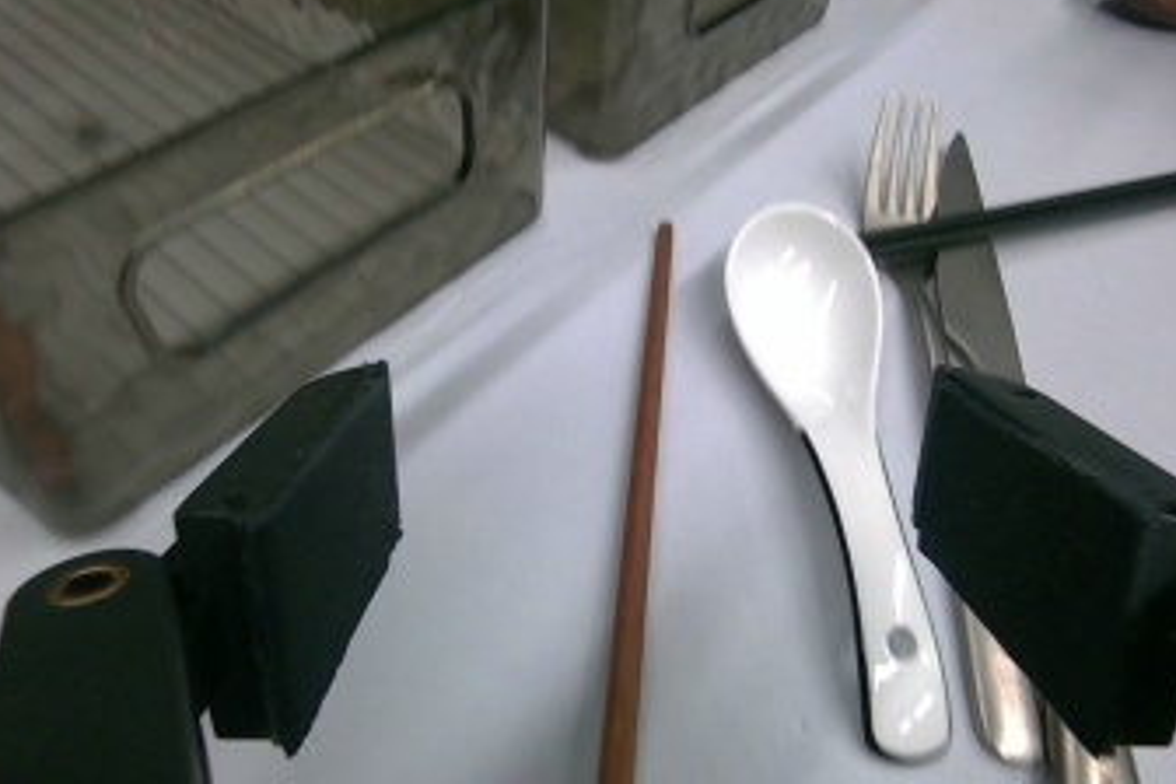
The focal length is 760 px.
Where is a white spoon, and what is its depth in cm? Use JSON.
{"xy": [799, 267], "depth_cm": 20.2}
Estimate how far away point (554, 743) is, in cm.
14.2
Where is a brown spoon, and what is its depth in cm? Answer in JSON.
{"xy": [1170, 1], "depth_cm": 33.2}
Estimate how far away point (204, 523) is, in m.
0.065
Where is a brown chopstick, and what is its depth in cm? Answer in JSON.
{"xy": [624, 680], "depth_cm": 14.8}
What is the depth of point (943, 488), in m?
0.093
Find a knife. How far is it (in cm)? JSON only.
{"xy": [964, 271], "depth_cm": 22.4}
